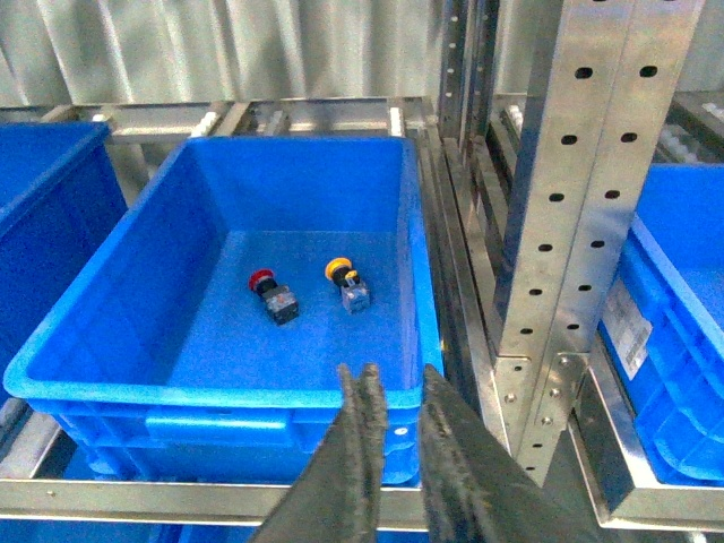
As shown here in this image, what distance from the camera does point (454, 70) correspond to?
91.6 centimetres

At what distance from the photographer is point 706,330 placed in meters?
0.34

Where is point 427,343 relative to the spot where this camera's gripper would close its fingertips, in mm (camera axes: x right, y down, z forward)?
(41, 28, 241)

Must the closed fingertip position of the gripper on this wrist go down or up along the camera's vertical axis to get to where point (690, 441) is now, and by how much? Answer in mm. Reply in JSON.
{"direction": "down", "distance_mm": 117}

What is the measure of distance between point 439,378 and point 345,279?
0.53 m

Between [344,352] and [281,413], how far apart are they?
23.7cm

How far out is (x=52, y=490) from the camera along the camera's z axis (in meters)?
0.43

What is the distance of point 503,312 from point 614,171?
0.532 feet

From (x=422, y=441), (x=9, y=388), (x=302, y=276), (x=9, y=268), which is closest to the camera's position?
(x=422, y=441)

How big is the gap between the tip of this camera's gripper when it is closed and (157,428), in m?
0.30

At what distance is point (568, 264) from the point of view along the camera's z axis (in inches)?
15.00

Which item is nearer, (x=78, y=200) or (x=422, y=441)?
(x=422, y=441)

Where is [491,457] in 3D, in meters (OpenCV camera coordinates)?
(0.020, 0.028, 0.070)

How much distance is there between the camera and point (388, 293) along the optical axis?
0.65m

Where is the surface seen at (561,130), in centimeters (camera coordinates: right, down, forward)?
(13.5, -9.9, 30.3)

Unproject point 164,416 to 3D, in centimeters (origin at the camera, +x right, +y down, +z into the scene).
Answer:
(-14.8, 10.5, 33.4)

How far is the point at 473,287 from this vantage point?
58.8 centimetres

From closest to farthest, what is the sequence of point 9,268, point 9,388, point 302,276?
point 9,388 → point 9,268 → point 302,276

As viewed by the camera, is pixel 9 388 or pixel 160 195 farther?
pixel 160 195

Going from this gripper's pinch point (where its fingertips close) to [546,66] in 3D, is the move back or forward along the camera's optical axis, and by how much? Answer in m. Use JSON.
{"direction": "forward", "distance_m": 0.185}

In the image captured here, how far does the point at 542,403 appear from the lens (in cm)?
50.4

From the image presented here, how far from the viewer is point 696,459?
379 mm

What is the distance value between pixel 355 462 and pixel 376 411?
0.046ft

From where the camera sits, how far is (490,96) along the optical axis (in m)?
0.91

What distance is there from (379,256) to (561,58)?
1.518 feet

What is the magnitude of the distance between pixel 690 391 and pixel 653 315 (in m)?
0.07
